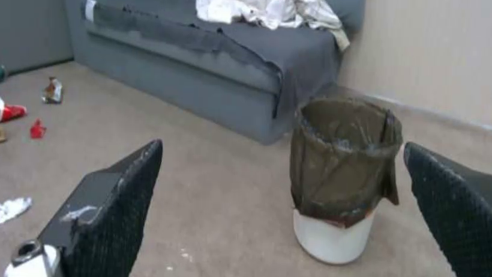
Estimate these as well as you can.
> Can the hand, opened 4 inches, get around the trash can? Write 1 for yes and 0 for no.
0
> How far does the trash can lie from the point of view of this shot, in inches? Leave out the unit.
24.4
